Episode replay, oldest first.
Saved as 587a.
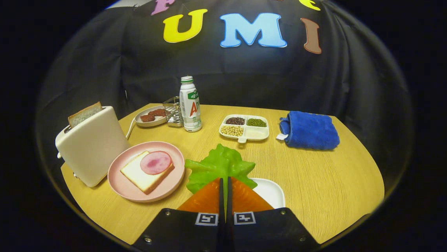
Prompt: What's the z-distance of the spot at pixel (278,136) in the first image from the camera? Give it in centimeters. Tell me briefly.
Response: Somewhere near 38.9cm.

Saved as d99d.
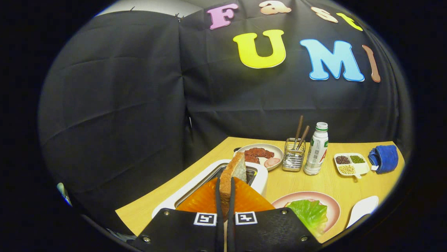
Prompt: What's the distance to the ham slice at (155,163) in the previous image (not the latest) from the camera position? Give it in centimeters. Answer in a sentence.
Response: The ham slice at (155,163) in the previous image (not the latest) sits about 25.3cm away.

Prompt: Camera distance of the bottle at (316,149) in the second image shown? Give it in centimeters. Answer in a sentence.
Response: The bottle at (316,149) in the second image shown sits about 31.4cm away.

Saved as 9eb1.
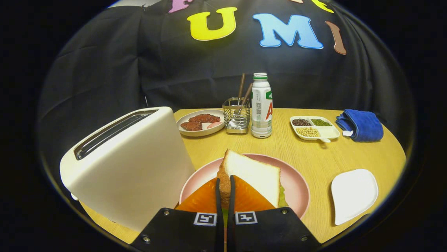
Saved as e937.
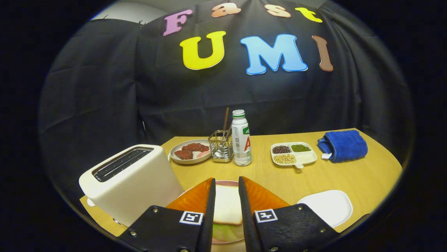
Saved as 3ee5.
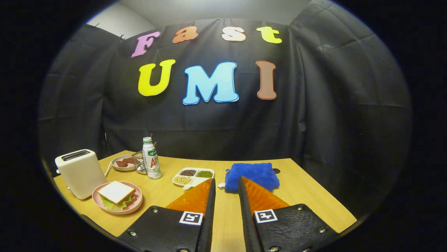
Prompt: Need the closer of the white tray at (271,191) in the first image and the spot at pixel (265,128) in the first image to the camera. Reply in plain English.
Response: Should be the white tray at (271,191) in the first image.

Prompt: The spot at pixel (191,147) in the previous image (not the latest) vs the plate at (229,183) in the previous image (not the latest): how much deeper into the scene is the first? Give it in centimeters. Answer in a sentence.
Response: I'd say 29.6cm.

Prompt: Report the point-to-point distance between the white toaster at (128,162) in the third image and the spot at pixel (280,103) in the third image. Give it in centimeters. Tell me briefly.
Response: Just about 71.1cm.

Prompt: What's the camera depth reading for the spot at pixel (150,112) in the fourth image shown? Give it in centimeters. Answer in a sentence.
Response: It's about 89.7cm away.

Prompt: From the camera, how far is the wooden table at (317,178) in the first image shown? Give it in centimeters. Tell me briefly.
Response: Roughly 22.2cm from the viewpoint.

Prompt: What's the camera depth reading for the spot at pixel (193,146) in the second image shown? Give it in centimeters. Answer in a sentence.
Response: It's roughly 111.2cm from the lens.

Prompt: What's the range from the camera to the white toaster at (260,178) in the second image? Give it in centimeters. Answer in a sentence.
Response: The white toaster at (260,178) in the second image sits about 19.4cm away.

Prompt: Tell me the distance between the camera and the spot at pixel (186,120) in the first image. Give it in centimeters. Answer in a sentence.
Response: I'd say 43.1cm.

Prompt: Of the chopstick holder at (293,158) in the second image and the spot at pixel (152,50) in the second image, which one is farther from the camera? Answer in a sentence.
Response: My answer is the spot at pixel (152,50) in the second image.

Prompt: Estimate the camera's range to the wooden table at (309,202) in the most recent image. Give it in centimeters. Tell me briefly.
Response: Maybe 26.5cm.

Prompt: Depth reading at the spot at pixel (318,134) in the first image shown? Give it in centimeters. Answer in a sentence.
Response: The spot at pixel (318,134) in the first image shown sits about 30.6cm away.

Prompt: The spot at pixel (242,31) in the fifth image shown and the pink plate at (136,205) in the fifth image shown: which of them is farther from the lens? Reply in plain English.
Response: Looks like the spot at pixel (242,31) in the fifth image shown.

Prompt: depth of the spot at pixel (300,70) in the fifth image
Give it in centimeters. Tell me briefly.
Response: Roughly 68.3cm.

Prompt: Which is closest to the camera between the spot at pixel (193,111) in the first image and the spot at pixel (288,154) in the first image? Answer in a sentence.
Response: The spot at pixel (288,154) in the first image is closer to the camera.

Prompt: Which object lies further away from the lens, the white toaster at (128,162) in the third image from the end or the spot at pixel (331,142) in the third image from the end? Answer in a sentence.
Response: The farther one is the spot at pixel (331,142) in the third image from the end.

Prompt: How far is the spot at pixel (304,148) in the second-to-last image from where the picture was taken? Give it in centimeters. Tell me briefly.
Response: Roughly 43.2cm.

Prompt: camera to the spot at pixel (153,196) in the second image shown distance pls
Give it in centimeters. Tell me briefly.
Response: Looks like 33.8cm.

